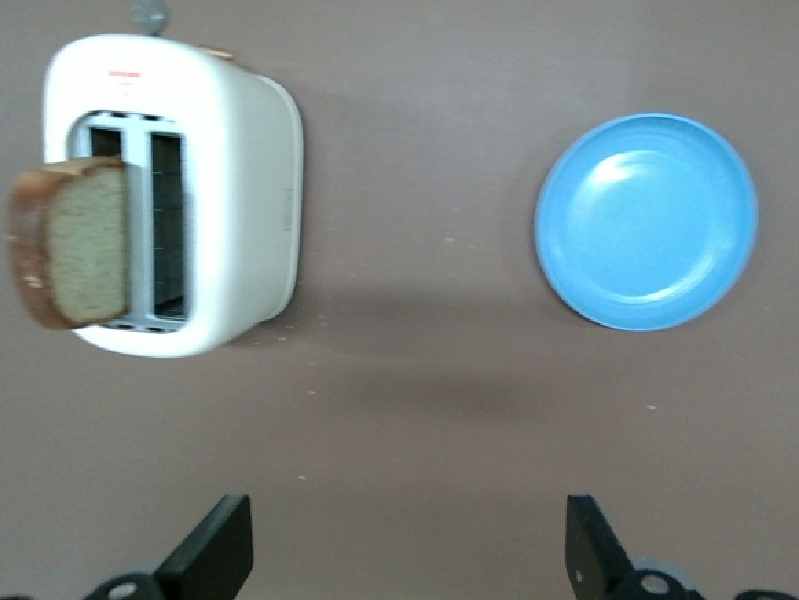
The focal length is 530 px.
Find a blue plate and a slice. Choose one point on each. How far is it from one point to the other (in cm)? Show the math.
Blue plate: pixel (647, 219), depth ≈ 50.2 cm
Slice: pixel (69, 205), depth ≈ 31.8 cm
Gap in the image plane ≈ 41.7 cm
Depth gap = 50.2 - 31.8 = 18.4 cm
Distance = √(gap in the image plane² + depth gap²) = √(41.7² + 18.4²) = 45.6 cm
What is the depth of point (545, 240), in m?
0.499
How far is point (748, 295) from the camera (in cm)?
52.1
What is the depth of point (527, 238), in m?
0.518
